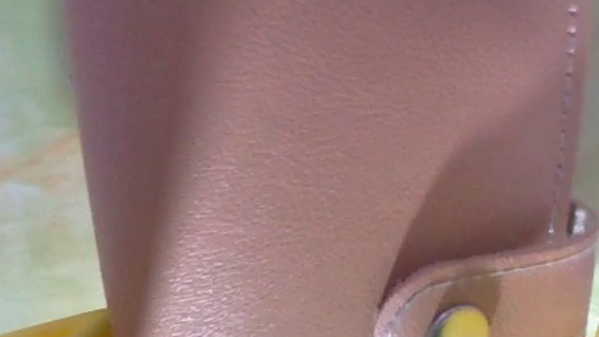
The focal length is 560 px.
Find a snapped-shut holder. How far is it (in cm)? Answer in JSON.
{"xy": [314, 185], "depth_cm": 7.1}
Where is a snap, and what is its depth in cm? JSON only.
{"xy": [457, 334], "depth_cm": 8.1}
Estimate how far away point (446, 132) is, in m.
0.075
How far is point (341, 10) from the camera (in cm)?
6.7
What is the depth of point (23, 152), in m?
0.091
